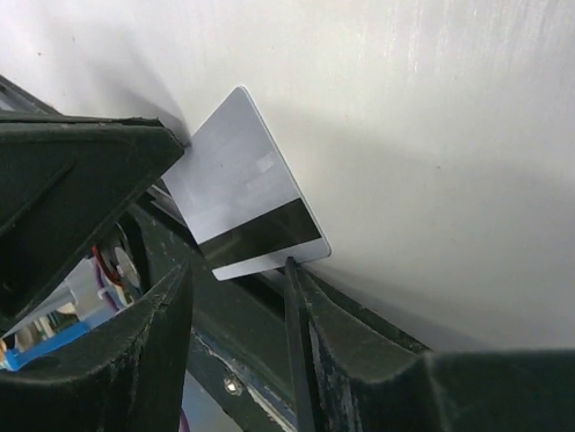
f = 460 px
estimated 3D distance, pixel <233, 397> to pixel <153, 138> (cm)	16.0
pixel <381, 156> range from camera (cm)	10.0
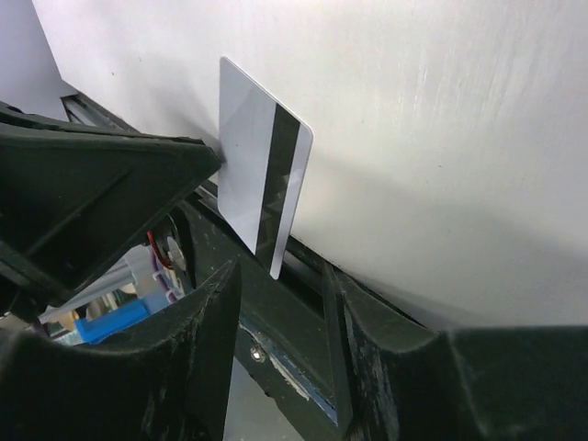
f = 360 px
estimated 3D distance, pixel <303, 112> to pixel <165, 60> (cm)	10.6
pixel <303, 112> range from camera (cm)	11.1
